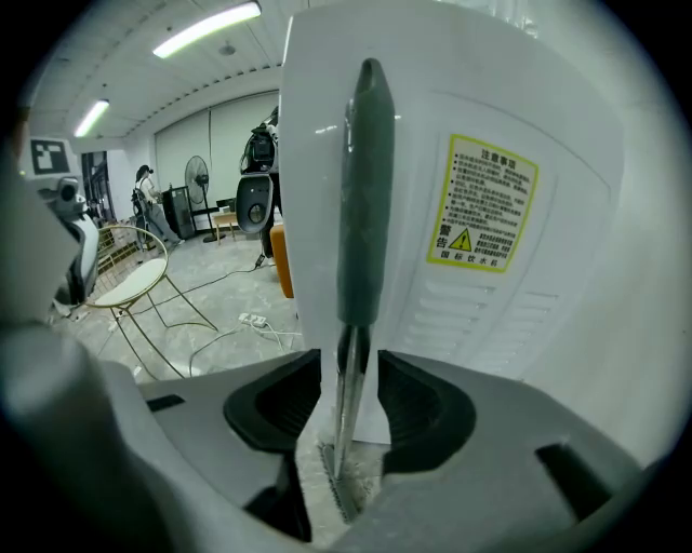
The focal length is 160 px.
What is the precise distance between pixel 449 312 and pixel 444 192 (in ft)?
0.29

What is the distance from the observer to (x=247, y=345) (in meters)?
0.78

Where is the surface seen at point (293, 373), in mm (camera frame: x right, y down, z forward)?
(-25, 48, 69)

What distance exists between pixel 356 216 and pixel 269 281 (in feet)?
4.70

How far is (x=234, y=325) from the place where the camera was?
0.89m

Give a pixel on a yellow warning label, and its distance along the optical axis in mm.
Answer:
[480, 205], 75 mm

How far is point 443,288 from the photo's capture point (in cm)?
10.7

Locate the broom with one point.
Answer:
(366, 216)

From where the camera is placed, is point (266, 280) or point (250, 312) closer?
point (250, 312)

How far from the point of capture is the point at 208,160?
2423 mm

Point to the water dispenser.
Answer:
(509, 358)

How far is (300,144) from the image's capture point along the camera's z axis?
0.10 metres

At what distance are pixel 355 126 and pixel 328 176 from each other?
0.129 feet

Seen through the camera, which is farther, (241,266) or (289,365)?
(241,266)

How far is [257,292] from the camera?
3.950 ft

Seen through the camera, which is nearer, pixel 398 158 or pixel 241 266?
pixel 398 158

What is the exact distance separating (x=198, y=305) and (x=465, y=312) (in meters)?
1.55

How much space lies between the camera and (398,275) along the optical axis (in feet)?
0.35

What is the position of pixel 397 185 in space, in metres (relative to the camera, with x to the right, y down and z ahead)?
(0.033, -0.056, 0.095)

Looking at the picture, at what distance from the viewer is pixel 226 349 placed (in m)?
0.73
